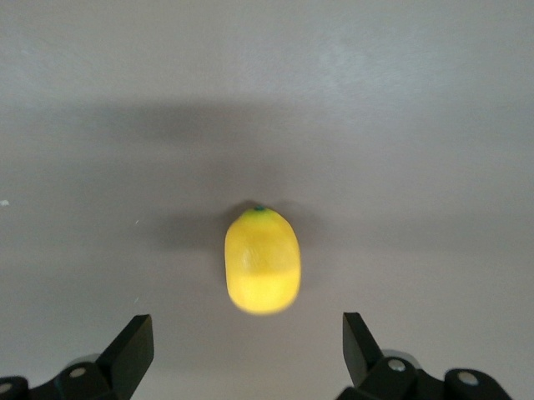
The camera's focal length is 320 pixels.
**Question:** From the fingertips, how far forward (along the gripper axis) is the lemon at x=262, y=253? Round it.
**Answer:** around 3 in

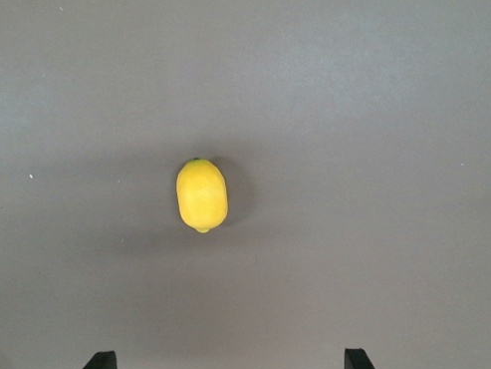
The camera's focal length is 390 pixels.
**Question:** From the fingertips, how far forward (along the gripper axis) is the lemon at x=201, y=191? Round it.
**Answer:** around 12 in

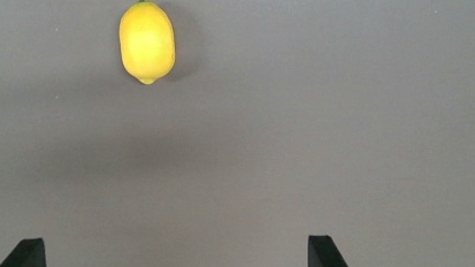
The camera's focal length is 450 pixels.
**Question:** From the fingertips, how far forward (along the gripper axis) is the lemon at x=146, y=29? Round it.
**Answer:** around 12 in

